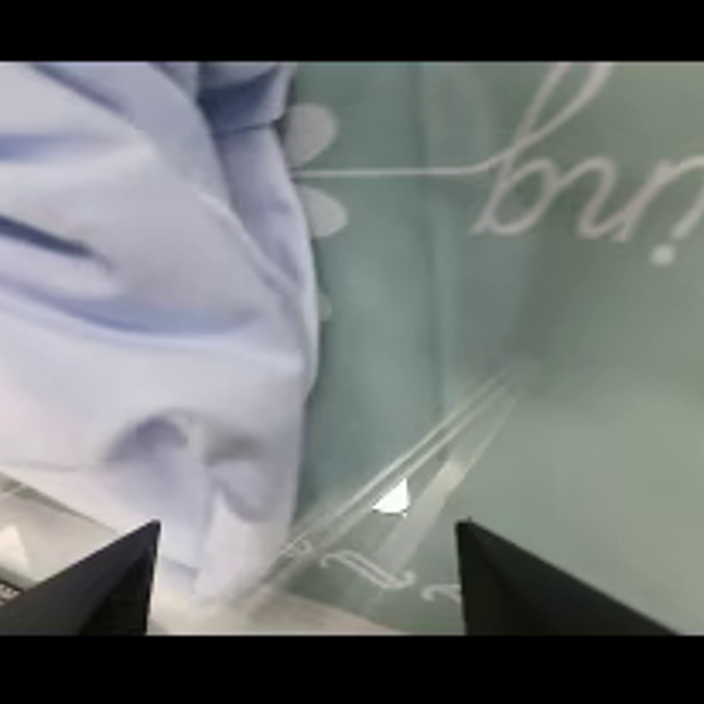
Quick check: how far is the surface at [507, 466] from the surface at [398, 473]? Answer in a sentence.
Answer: From the surface at [507, 466] to the surface at [398, 473] it is 35 millimetres.
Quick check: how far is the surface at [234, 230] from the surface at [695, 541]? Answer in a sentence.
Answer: From the surface at [234, 230] to the surface at [695, 541] it is 138 millimetres.
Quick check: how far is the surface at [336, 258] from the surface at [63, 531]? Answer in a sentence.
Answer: From the surface at [336, 258] to the surface at [63, 531] it is 220 millimetres.
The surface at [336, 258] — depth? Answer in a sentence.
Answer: In this image, the depth of the surface at [336, 258] is roughly 212 millimetres.
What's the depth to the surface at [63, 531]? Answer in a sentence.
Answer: Along the camera's viewing axis, the surface at [63, 531] is 352 millimetres out.
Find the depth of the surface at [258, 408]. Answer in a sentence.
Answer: The camera is separated from the surface at [258, 408] by 222 millimetres.
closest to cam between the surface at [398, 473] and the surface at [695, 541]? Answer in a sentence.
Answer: Looking at the surface at [398, 473] and the surface at [695, 541], the camera sits closer to the surface at [695, 541].
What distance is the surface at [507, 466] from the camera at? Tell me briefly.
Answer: The surface at [507, 466] sits 207 millimetres from the camera.
